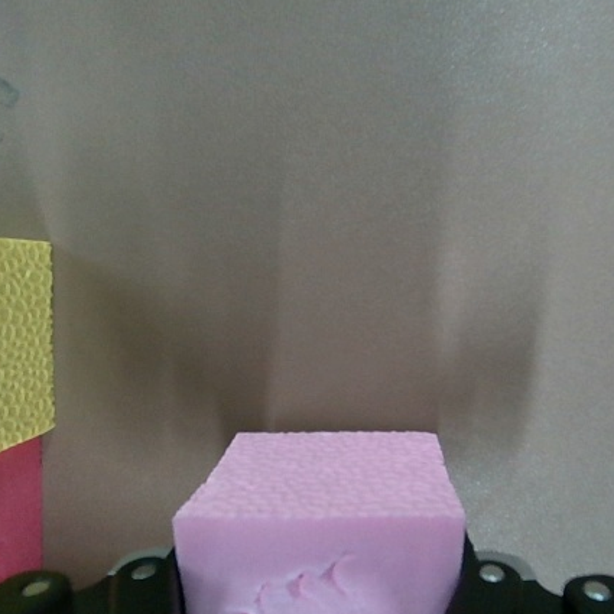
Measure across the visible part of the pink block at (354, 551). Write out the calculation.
True span ≈ 5.8 cm
Opposite edges: (176, 551), (461, 551)
Apparent span = 461 - 176 = 285 px
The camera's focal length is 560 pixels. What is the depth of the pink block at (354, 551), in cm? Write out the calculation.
Depth = focal length · true span / apparent span = 560 · 5.8 / 285 = 11.4 cm
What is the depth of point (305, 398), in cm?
17.4
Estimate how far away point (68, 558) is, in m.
0.187
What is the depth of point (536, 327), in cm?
16.7
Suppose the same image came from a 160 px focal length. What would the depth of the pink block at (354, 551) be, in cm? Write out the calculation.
Depth = focal length · true span / apparent span = 160 · 5.8 / 285 = 3.3 cm
